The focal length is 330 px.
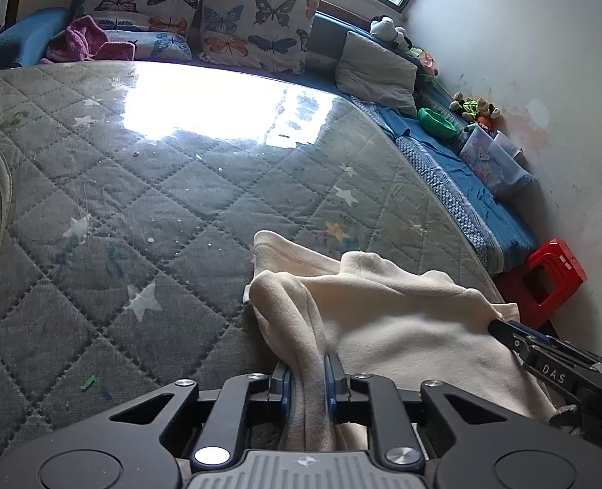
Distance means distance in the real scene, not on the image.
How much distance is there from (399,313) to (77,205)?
23.3 centimetres

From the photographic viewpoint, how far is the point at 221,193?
25.2cm

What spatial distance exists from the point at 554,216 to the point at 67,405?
2.174 meters

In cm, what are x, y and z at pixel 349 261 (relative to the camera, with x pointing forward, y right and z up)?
(23.0, 3.4, -1.2)

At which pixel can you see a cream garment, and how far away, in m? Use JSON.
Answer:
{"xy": [416, 326], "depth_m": 0.198}

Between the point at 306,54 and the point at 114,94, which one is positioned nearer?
the point at 114,94

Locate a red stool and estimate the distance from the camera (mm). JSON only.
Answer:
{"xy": [544, 282], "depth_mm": 1369}

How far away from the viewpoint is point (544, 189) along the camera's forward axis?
5.153ft

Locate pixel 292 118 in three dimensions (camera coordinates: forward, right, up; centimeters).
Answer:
(40.1, -1.2, 16.4)

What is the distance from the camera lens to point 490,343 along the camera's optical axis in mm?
217

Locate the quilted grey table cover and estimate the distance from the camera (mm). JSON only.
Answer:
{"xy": [131, 238], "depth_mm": 190}

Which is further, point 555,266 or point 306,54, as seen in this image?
point 306,54

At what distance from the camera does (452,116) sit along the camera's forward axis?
6.301 ft

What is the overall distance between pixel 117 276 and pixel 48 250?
0.174 feet

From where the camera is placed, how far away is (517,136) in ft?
5.605

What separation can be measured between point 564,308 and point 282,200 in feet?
6.548

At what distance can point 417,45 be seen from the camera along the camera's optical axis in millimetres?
2346

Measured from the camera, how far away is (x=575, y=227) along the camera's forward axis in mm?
1394

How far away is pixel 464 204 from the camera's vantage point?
1354 mm

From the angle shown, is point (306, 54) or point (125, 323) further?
point (306, 54)
